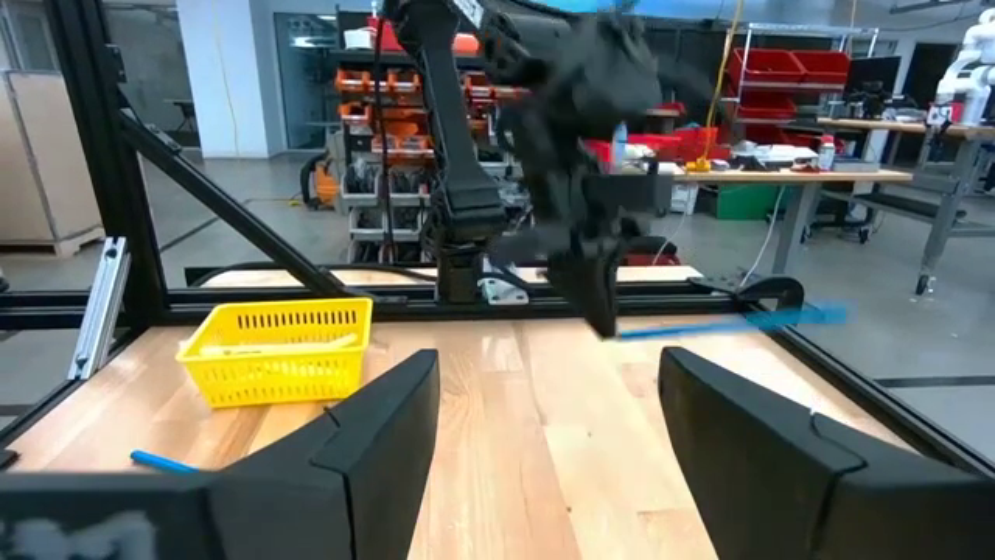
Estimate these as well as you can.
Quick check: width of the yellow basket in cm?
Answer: about 15.0 centimetres
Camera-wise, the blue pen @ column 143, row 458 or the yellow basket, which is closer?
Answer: the blue pen
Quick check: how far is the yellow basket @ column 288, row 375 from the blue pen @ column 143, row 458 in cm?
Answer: about 11.5 centimetres
